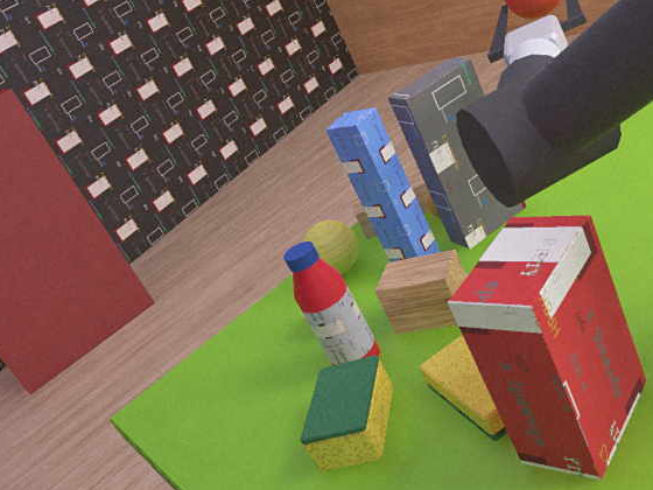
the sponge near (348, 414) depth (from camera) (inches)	25.1
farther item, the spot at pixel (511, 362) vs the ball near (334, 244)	ball near (334, 244)
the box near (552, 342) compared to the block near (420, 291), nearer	box
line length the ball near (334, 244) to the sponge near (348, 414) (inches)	11.5
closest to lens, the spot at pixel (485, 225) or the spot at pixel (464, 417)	spot at pixel (464, 417)
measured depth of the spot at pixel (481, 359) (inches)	20.3
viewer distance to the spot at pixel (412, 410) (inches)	26.3
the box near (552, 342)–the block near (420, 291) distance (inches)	10.4
